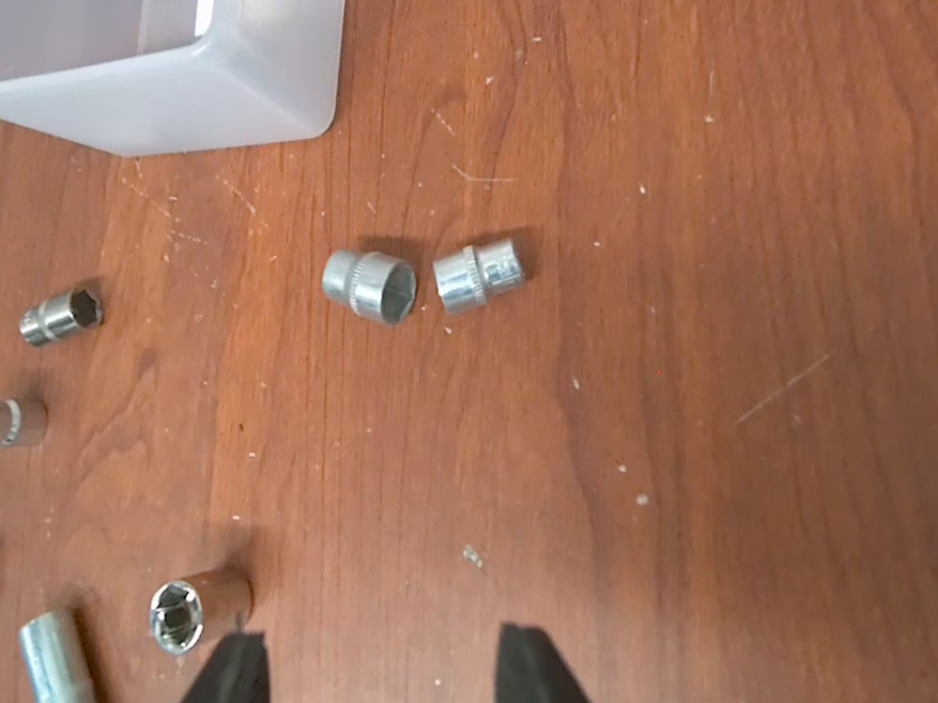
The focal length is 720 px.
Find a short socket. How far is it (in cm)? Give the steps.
Pixel: (369, 285)
Opposite edges: (325, 269), (414, 299)
Size in the image = √((414 − 325)² + (299 − 269)²) = 94 px
Physical size ≈ 2.7 cm
Distance = focal length × physical size / size in the image = 720 × 2.7 / 94 = 20.7 cm
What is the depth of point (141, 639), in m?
0.231
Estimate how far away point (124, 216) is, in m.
0.273
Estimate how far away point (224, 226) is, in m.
0.251
